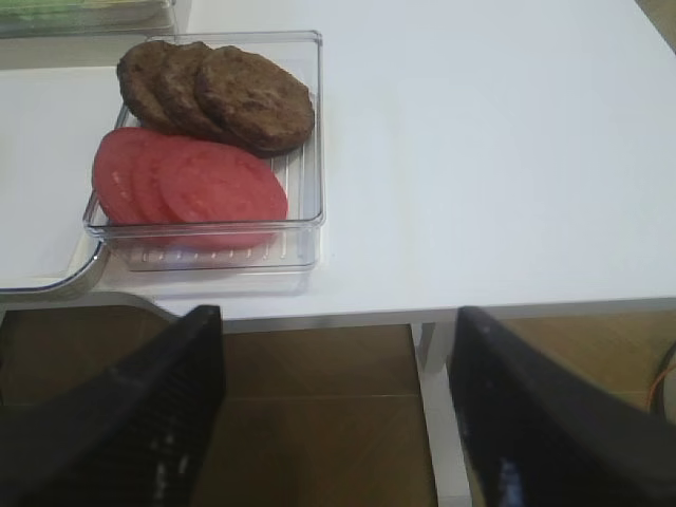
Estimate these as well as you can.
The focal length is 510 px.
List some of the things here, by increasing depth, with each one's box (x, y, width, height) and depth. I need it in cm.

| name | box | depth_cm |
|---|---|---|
| red tomato slice | [131, 136, 61, 88] | 30.3 |
| red tomato slice | [93, 128, 64, 96] | 31.0 |
| red tomato slice | [157, 142, 130, 106] | 32.1 |
| clear plastic bin | [83, 32, 241, 238] | 33.6 |
| brown burger patty | [155, 42, 78, 102] | 34.1 |
| brown burger patty | [117, 41, 62, 93] | 35.0 |
| brown burger patty | [195, 46, 120, 107] | 36.6 |
| white cutting board | [0, 67, 121, 223] | 40.9 |

